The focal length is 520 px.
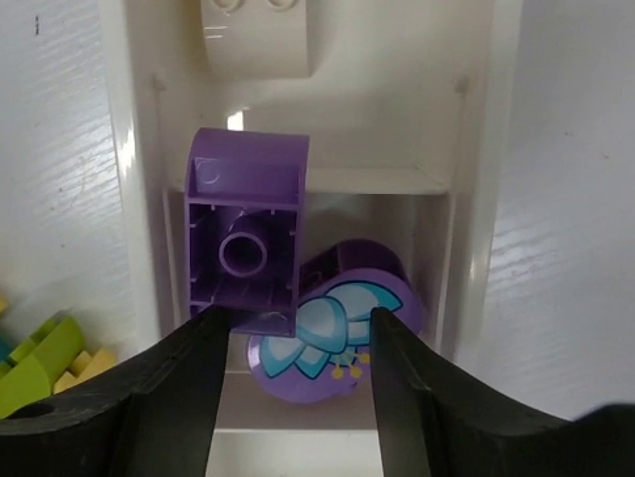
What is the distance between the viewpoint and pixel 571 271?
0.676 feet

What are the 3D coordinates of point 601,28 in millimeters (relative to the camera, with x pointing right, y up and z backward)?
(98, 73, -178)

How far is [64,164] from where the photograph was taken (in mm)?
193

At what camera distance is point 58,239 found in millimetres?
202

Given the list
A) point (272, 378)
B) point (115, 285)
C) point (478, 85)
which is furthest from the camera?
point (115, 285)

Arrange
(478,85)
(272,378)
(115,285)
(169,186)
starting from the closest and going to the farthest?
(478,85)
(169,186)
(272,378)
(115,285)

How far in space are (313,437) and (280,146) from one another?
0.471 ft

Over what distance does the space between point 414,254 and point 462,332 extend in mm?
56

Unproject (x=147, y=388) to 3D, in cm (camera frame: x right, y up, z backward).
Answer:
(-2.8, -2.5, -8.5)

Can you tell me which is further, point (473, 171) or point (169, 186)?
point (169, 186)

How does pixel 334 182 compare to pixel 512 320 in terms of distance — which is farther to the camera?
pixel 512 320

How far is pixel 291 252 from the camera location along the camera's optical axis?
151mm

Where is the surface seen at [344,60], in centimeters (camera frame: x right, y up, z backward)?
(0.9, 6.1, -17.9)

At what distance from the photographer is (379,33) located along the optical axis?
0.176 metres

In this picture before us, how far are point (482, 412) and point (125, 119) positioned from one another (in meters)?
0.107

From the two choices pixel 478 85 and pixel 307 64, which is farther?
pixel 307 64

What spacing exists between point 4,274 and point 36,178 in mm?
44

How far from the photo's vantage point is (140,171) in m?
0.135

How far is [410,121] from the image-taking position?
0.185m

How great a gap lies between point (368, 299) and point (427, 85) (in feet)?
0.253

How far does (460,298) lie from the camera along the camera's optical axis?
5.70 inches

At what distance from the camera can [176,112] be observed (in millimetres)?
170

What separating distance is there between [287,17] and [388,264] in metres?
0.086
